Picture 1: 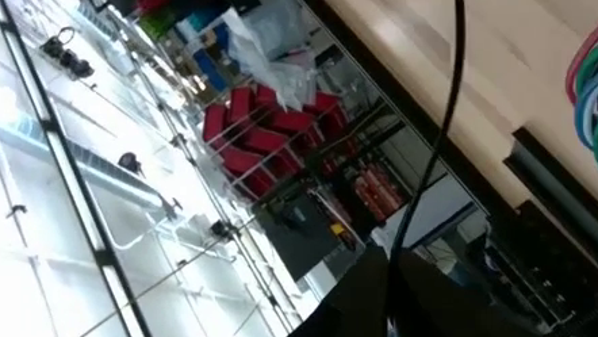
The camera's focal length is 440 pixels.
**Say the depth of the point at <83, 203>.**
3.14 metres.

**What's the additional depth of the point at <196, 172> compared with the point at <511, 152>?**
4.70 metres.

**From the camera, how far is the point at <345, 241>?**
3.00 metres.

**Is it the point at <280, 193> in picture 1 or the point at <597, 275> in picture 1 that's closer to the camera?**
The point at <597, 275> in picture 1.

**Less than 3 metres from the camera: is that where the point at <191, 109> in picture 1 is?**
No.

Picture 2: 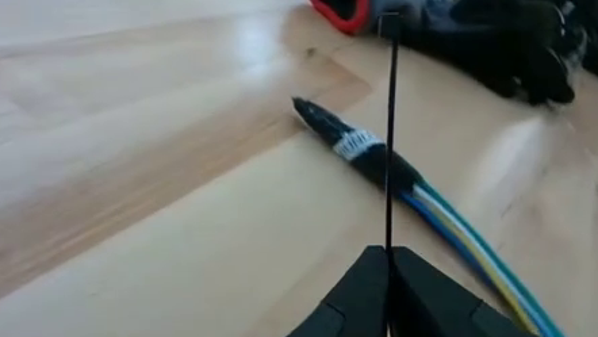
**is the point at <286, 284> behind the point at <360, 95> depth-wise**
No.

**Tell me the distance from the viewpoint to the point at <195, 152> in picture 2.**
0.15 metres.

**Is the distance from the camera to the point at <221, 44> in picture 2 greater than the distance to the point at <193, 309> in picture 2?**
Yes.

